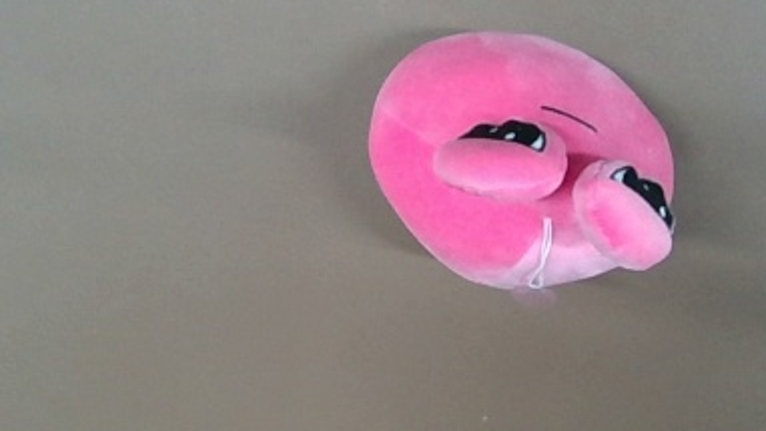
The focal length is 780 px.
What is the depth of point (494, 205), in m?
0.418
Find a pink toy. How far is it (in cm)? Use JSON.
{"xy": [522, 159], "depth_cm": 36.4}
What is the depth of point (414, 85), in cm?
45.7
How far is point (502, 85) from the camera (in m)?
0.428
